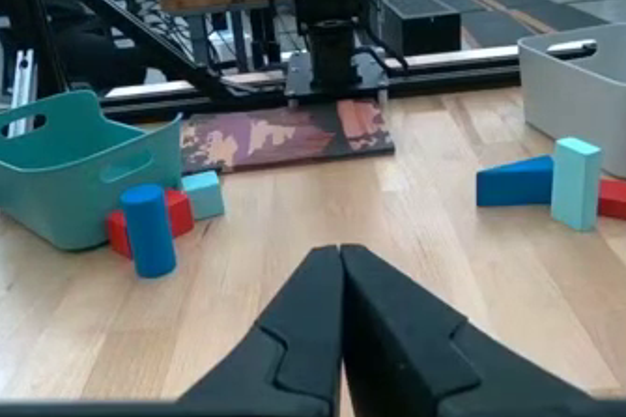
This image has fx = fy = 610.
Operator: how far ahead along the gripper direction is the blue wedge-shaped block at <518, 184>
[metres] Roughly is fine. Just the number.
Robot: 0.33
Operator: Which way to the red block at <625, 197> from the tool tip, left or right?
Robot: right
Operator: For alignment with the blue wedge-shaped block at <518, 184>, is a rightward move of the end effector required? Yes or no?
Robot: yes
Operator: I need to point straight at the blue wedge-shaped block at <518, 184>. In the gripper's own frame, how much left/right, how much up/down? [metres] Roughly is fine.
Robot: right by 0.16 / down by 0.12
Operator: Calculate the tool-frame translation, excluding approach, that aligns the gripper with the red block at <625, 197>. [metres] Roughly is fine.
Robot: right by 0.23 / down by 0.12
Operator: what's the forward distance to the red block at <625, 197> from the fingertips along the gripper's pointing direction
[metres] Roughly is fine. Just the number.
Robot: 0.30
